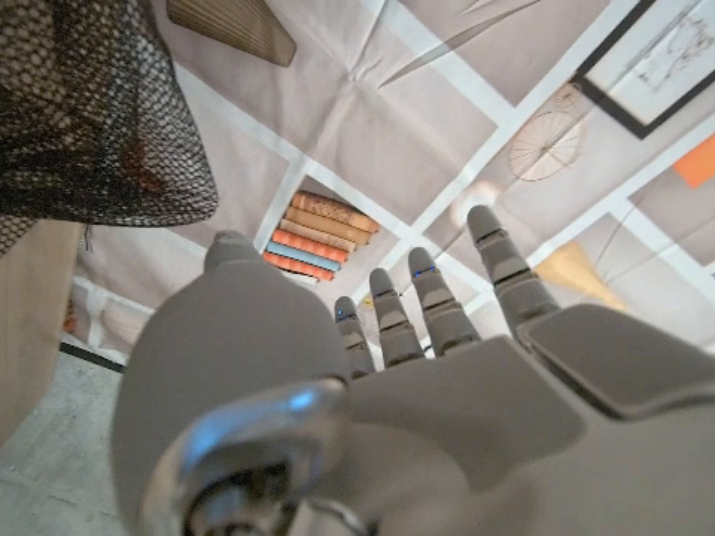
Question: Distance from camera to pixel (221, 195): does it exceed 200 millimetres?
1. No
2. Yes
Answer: 2. Yes

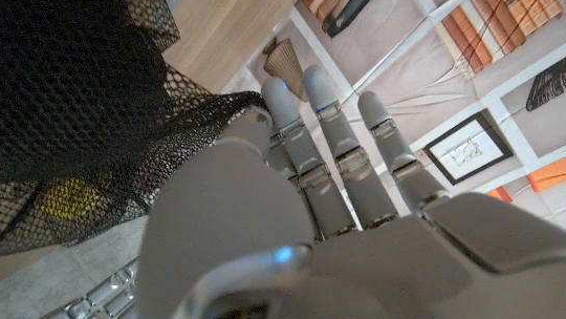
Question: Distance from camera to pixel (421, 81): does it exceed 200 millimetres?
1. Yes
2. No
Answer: 1. Yes

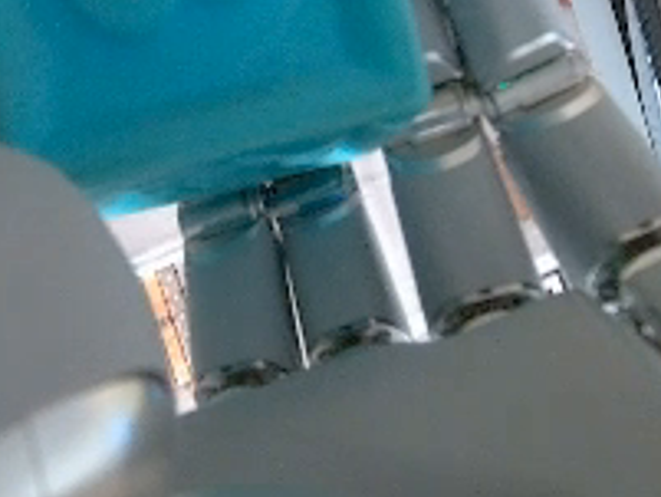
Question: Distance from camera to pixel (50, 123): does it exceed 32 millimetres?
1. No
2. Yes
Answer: 2. Yes

